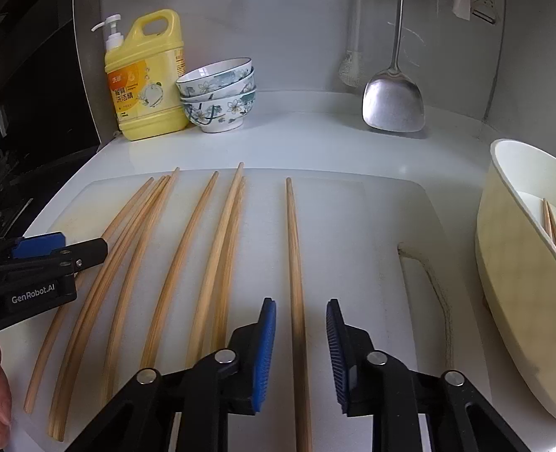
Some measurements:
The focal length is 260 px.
Give me the depth of the steel spatula @ (394, 95). No need to be exact. 30 cm
Work out how far the brush @ (350, 65) is from the steel spatula @ (394, 95). No need to be exact. 10 cm
How far does the brush @ (350, 65) lie from the point of view of this shot? No need to be exact. 34 cm
Which is closer to where the photo was taken from, point (224, 186) or point (331, 212)? point (331, 212)
If you measured straight from point (221, 257) to point (503, 156) with a ruler, what would you get? No need to be exact. 25 cm
Compared with point (219, 194), is point (221, 257) farther from the camera? (yes/no) no
depth check: point (503, 156) beyond point (436, 390)? (yes/no) yes
Is the separation between point (276, 301) and the camera under 6 cm? (yes/no) no
